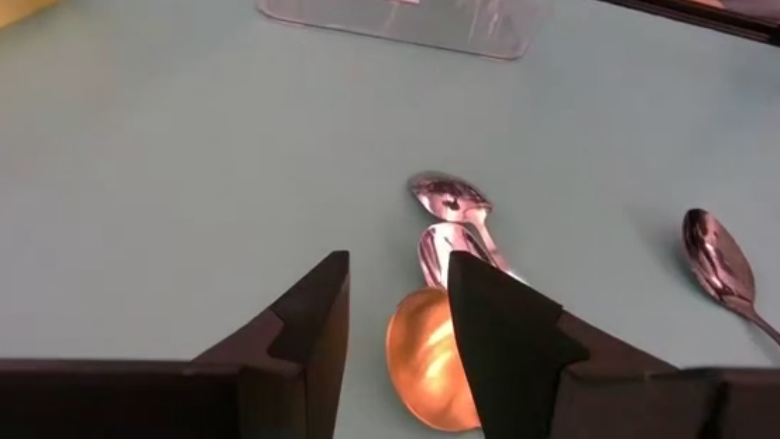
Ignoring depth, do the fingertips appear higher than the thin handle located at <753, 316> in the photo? Yes.
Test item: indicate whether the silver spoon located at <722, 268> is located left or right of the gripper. Right.
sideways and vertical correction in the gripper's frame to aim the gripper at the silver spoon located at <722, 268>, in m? It's 0.17 metres right and 0.06 metres down.
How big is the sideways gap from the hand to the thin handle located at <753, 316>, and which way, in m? Something like 0.18 metres right.
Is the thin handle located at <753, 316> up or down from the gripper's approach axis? It's down in the gripper's frame.
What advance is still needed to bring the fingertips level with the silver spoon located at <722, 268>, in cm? Something like 10 centimetres.
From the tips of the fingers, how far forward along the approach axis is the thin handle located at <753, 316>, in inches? About 4 inches along the axis.
